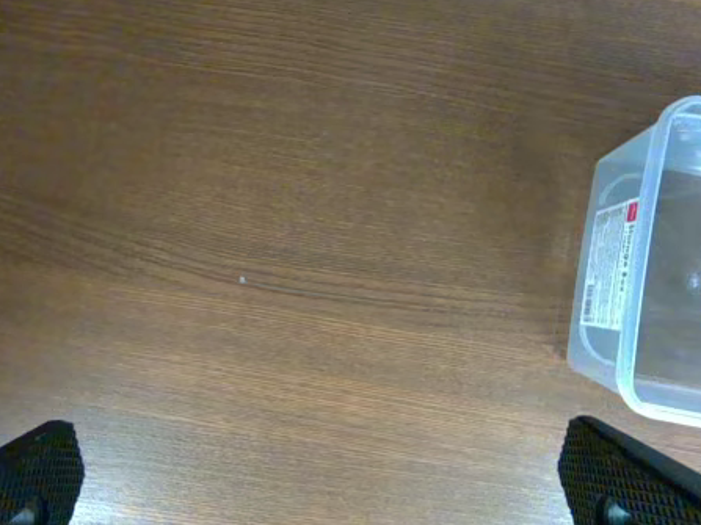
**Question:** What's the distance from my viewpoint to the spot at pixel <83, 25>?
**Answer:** 0.40 meters

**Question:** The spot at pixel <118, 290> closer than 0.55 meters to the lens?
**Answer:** yes

